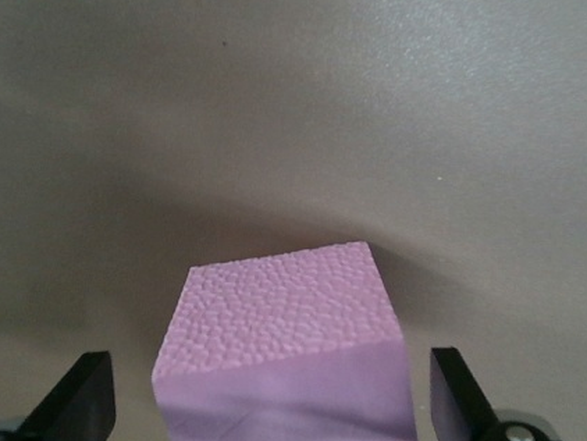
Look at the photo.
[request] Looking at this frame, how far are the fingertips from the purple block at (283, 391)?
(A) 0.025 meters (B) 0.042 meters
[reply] B
